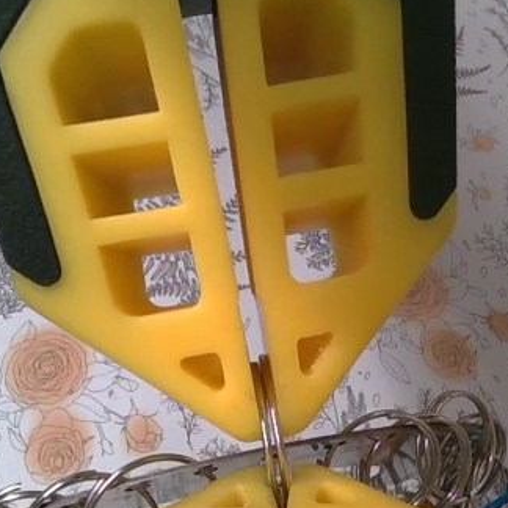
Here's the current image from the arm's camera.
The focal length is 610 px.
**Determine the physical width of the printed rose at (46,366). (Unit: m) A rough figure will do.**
About 0.04 meters.

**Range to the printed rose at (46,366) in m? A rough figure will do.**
It's about 0.30 meters away.

